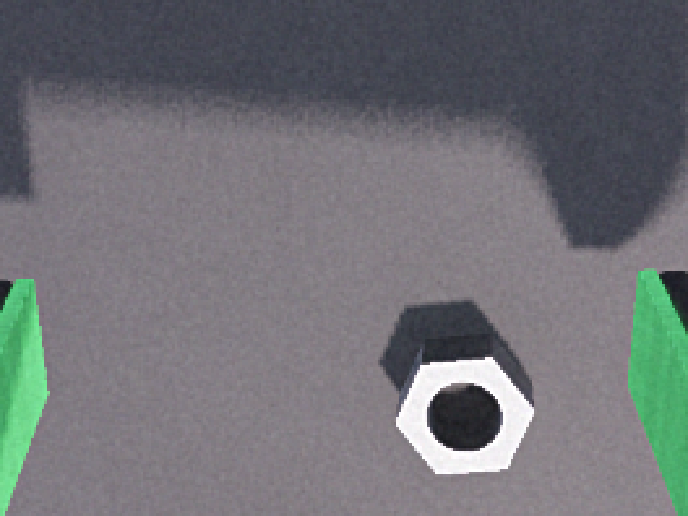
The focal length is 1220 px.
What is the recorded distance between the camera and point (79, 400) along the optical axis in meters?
0.180

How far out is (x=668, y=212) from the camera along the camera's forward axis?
0.161 meters

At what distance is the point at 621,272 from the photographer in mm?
165

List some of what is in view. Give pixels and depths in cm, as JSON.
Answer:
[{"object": "nut", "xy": [449, 433], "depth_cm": 17.1}]

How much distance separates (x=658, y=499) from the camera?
176 mm

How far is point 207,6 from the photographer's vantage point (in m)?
0.158

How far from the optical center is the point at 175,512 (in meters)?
0.185

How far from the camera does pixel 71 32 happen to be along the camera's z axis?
162mm
